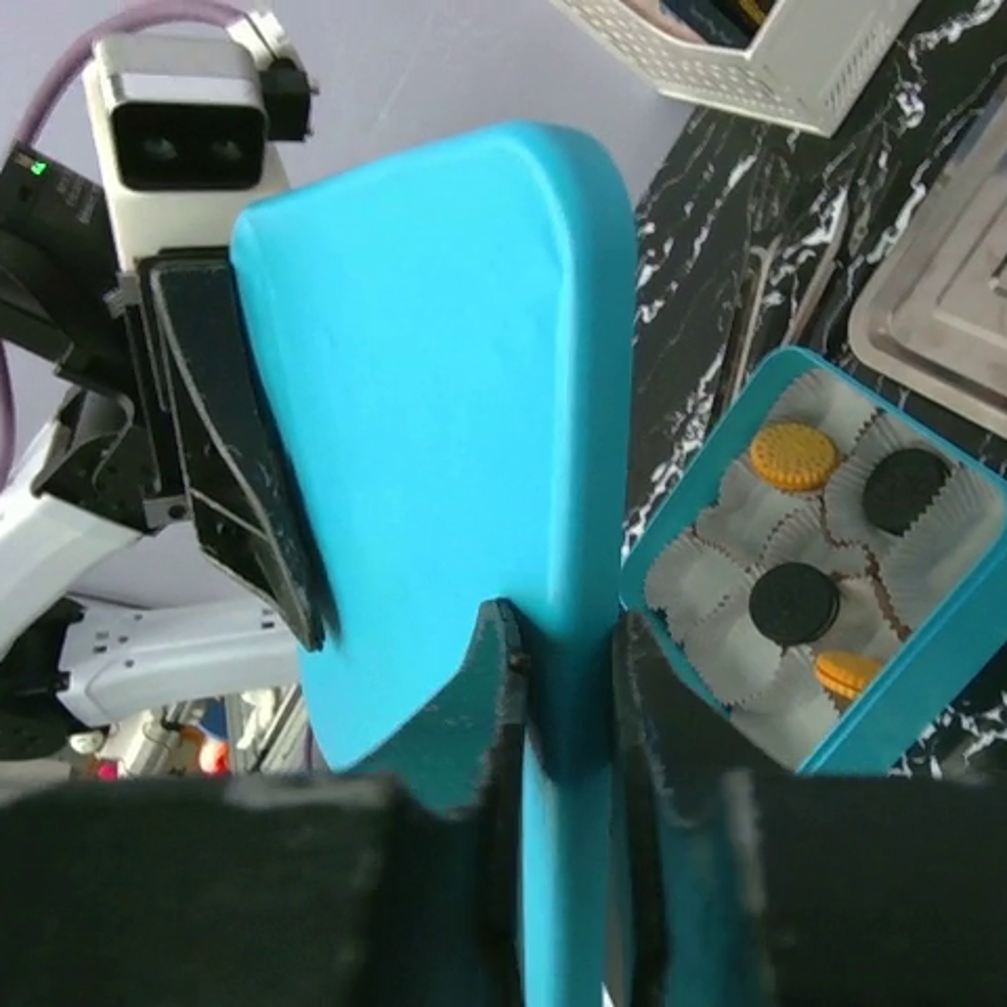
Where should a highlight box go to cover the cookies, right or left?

Right

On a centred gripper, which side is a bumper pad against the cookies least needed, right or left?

Left

